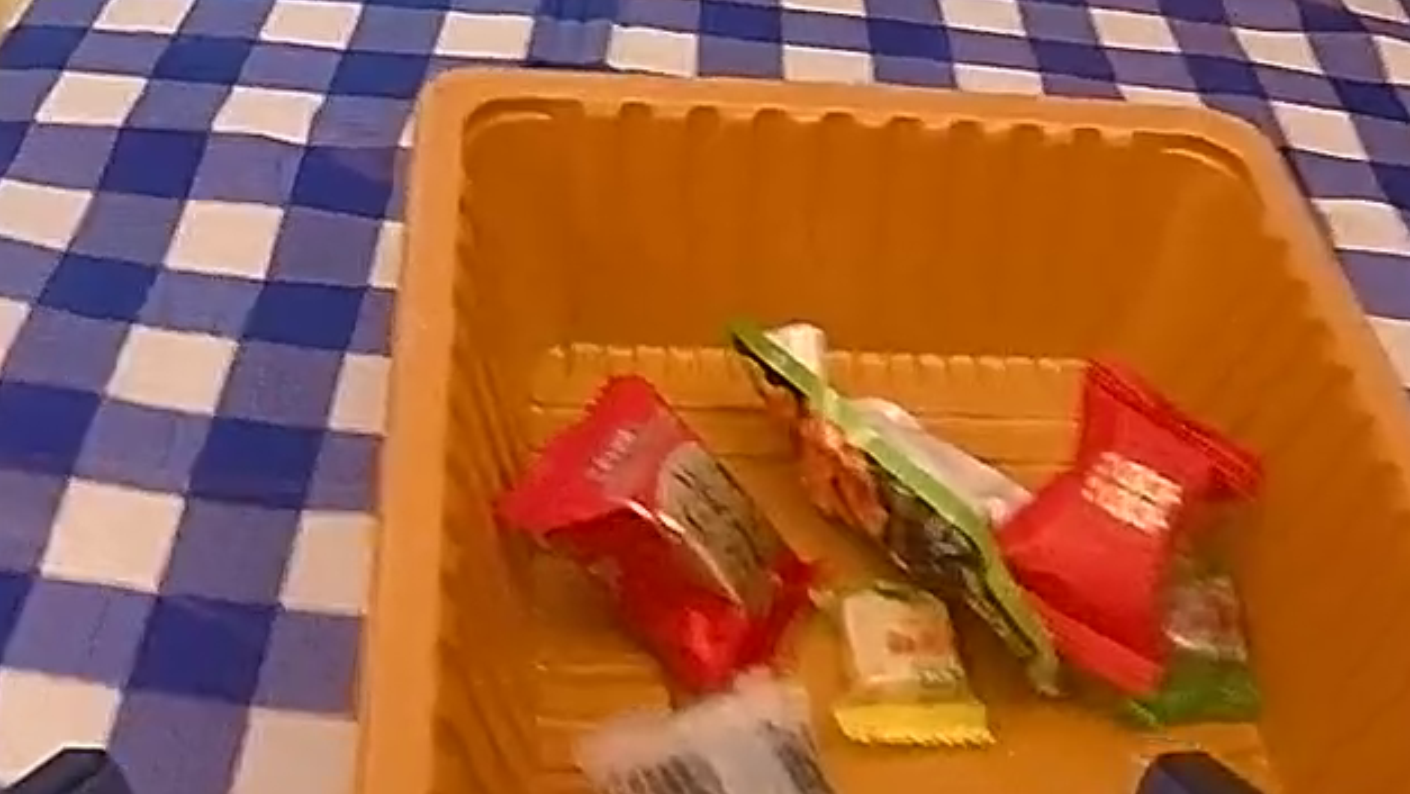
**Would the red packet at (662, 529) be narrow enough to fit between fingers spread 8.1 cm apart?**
Yes

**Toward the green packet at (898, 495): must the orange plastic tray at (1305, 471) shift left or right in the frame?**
Left

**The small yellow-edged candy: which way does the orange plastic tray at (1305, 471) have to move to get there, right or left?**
Left

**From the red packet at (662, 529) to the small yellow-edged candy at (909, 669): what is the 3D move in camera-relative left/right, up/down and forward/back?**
Right: 5.1 cm, down: 3.0 cm, forward: 0.8 cm

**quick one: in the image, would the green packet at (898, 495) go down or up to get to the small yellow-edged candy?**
Down

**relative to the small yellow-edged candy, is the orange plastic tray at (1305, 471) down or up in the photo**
Up

